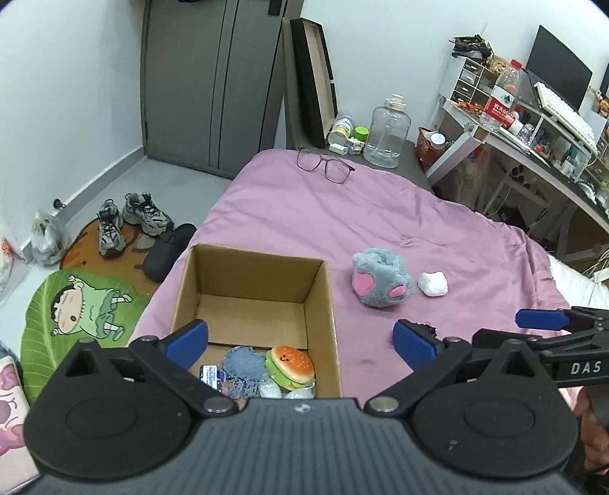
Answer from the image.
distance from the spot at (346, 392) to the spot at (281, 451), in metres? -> Approximately 0.301 m.
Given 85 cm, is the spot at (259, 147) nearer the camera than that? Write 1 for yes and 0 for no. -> 0
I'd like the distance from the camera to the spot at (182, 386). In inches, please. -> Approximately 2.6 in.
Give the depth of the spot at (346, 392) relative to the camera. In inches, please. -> Approximately 12.3 in.
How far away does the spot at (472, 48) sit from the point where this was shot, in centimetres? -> Approximately 66.0 cm.
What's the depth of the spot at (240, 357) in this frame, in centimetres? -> Approximately 30.7 cm.
